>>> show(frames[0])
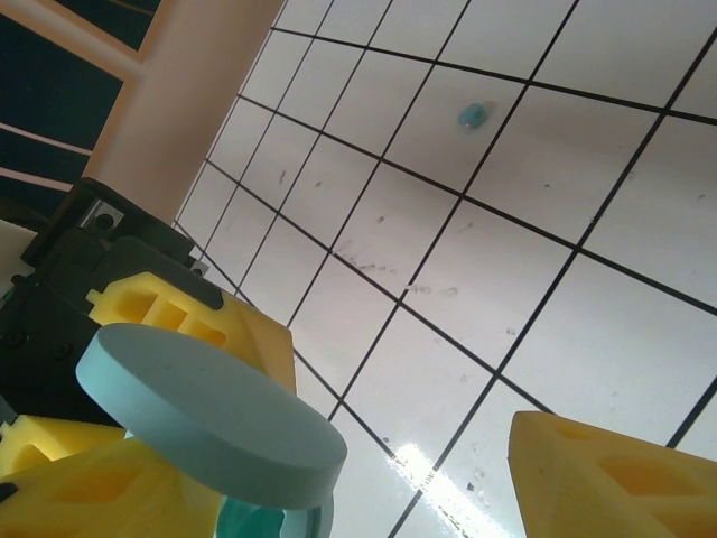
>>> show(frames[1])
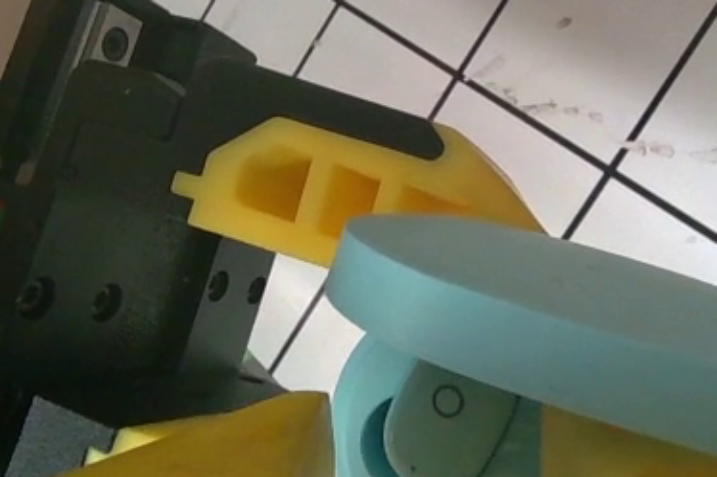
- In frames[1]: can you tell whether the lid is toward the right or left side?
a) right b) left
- a) right
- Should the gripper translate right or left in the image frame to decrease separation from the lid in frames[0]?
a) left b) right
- a) left
